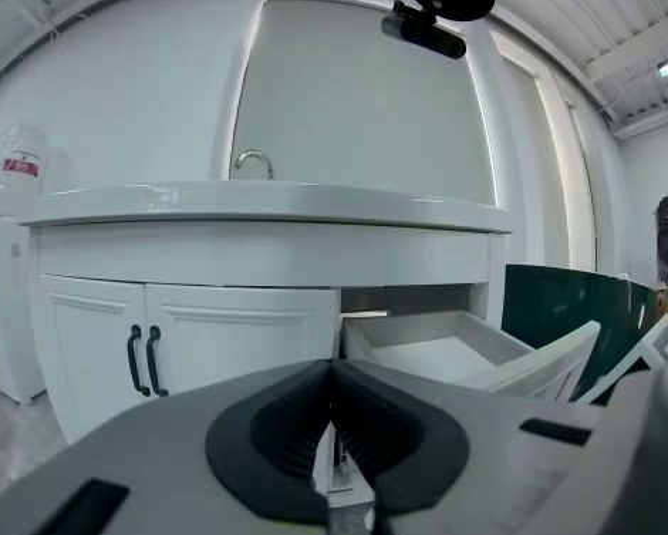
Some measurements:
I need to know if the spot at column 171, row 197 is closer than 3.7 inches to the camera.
no

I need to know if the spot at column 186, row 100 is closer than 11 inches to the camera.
no

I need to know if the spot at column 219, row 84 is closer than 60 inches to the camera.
yes

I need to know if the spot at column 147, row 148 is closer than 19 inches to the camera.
no

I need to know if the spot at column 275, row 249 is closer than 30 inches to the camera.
yes

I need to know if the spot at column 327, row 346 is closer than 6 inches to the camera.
no

